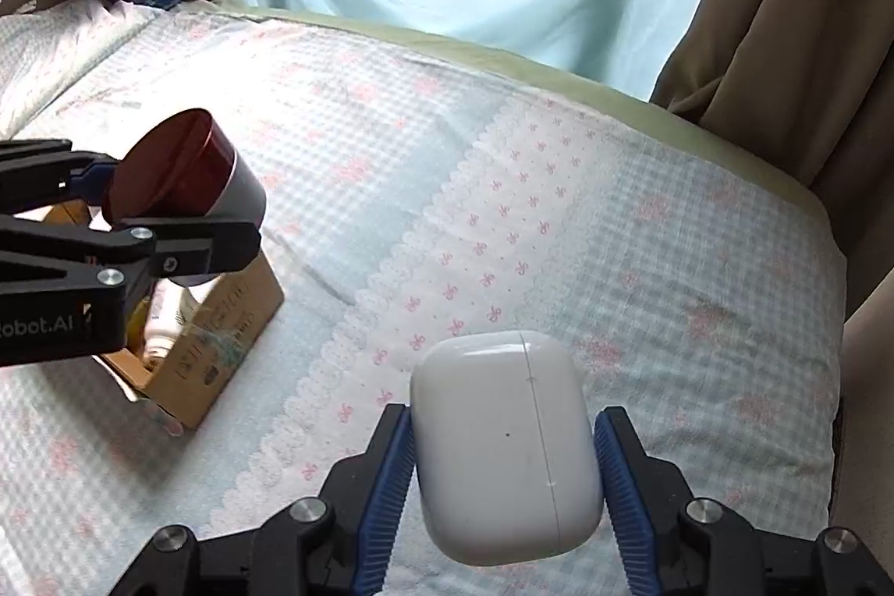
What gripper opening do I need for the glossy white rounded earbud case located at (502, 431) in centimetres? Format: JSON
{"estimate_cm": 4.1}
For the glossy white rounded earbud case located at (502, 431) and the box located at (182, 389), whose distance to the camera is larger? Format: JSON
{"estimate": "box"}
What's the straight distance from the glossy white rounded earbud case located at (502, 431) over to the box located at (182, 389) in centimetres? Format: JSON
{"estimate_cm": 35.3}
